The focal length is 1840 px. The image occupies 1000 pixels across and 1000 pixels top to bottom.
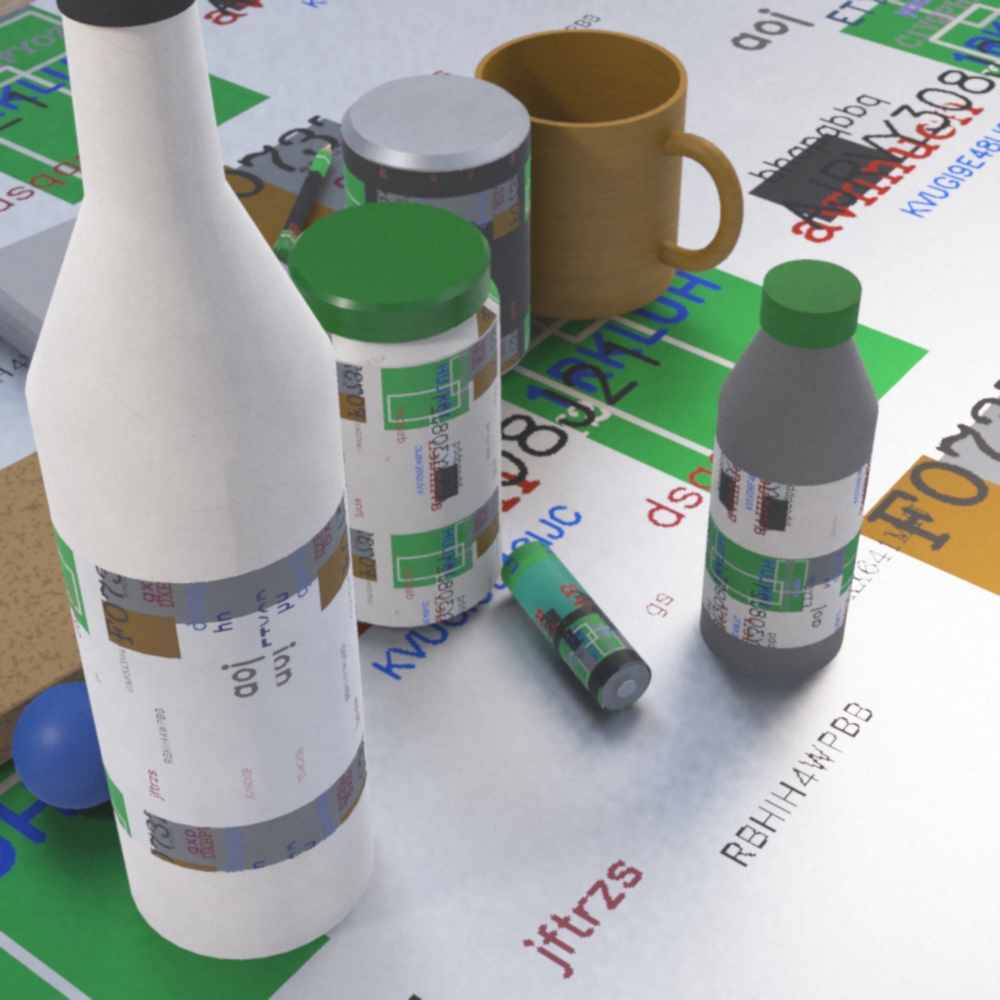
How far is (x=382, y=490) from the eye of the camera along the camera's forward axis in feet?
1.986

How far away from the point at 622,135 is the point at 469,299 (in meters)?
0.200

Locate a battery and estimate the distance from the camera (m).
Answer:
[576, 626], 0.624 m

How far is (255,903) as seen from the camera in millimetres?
528

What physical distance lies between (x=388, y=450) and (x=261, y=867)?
0.145 meters

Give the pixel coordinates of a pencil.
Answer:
(302, 204)

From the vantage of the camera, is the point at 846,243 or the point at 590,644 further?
the point at 846,243

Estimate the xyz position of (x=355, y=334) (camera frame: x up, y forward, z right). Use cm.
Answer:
(5.1, 57.1, -4.5)

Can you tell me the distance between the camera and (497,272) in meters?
0.730

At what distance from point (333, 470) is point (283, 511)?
0.069 ft

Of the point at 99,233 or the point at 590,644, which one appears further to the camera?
the point at 590,644

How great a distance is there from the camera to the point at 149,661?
0.468 m

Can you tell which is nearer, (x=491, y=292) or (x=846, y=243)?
(x=491, y=292)

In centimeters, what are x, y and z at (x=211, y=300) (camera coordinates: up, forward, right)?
(4.5, 41.8, -6.6)

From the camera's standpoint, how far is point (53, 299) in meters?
0.435

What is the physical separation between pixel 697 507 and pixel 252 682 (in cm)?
27.1

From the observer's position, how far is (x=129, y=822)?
523mm

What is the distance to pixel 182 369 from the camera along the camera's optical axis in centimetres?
41.9

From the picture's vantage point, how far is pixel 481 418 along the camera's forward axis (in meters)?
0.605
